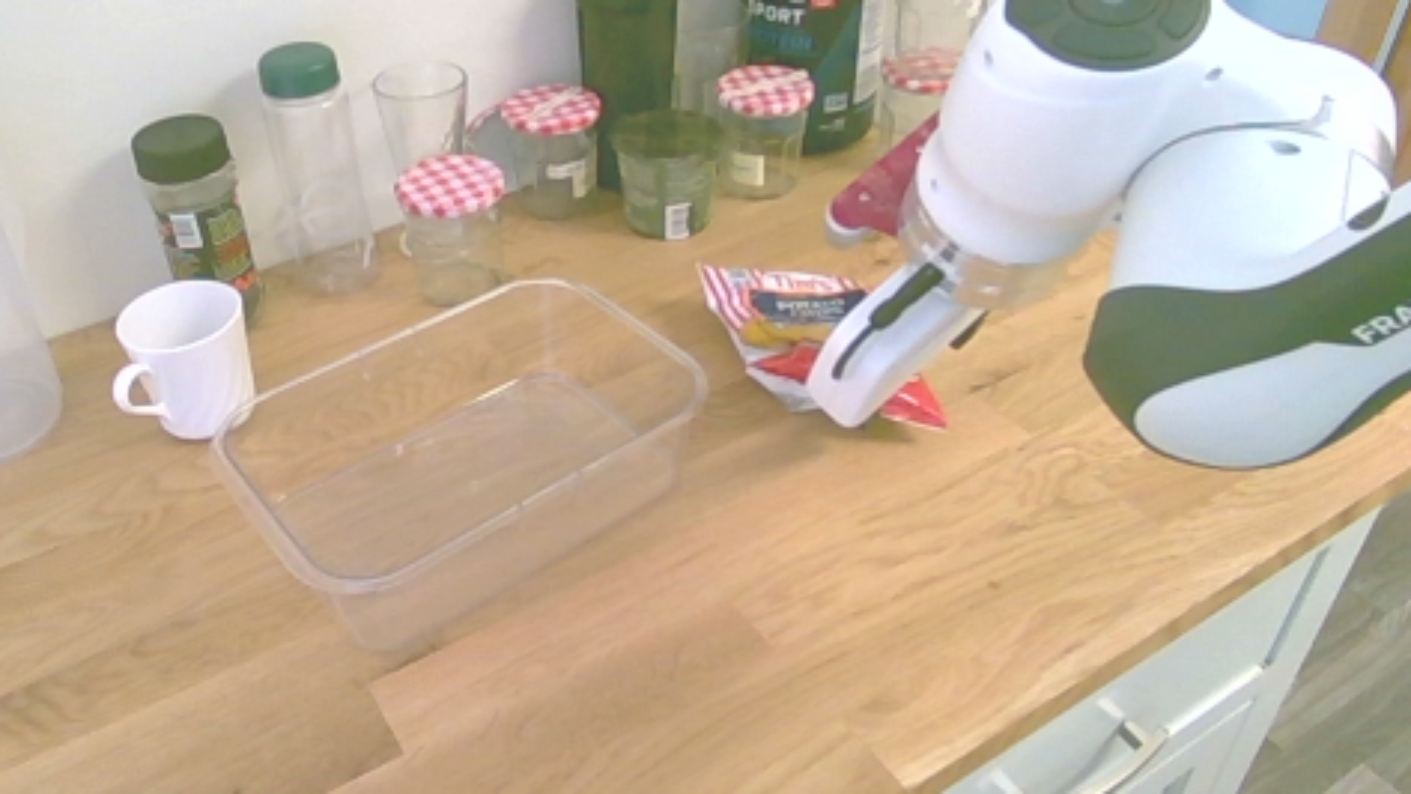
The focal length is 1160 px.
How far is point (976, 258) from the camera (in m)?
0.534
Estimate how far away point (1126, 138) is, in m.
0.448
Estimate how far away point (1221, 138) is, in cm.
45.0
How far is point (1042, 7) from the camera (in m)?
0.439
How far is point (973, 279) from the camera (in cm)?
54.6
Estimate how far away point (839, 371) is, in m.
0.576
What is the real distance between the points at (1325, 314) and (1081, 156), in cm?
10.9
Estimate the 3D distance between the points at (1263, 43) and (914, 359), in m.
0.222
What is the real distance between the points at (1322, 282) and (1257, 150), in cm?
8.2
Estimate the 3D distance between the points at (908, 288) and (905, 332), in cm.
2.3
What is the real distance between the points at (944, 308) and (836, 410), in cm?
7.6
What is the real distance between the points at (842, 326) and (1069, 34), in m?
0.187
